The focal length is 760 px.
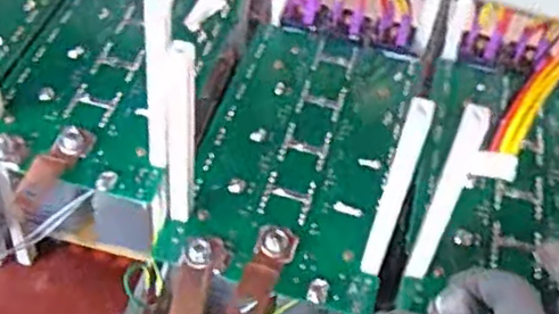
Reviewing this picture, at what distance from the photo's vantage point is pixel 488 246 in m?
0.461

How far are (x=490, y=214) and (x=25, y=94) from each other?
1.044 feet

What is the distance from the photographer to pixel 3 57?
1.769 ft

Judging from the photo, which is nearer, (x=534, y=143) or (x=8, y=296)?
(x=534, y=143)

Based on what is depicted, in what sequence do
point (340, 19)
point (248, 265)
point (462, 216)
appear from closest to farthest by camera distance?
point (248, 265)
point (462, 216)
point (340, 19)

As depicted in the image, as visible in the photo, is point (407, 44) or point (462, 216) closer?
point (462, 216)

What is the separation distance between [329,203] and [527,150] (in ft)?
0.494

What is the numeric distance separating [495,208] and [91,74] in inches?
11.41

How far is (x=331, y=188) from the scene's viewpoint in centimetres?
48.1

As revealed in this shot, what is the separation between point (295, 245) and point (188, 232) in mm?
64

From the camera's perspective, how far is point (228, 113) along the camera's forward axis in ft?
1.702

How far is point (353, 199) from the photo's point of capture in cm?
47.7

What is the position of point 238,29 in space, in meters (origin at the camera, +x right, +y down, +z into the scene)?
(-0.034, -0.106, 0.622)

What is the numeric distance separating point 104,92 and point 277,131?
0.123m

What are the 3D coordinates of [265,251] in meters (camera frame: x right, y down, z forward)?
(-0.008, 0.055, 0.439)

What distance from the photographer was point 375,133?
1.687 ft

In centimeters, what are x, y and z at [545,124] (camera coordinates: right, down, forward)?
(19.0, -2.3, 54.3)

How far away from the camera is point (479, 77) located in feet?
1.880

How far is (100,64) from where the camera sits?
0.541 m

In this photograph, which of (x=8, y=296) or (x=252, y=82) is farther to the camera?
(x=8, y=296)

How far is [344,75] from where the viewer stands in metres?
0.553

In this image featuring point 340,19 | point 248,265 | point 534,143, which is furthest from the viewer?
point 340,19

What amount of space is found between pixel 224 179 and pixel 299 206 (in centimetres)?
5.2
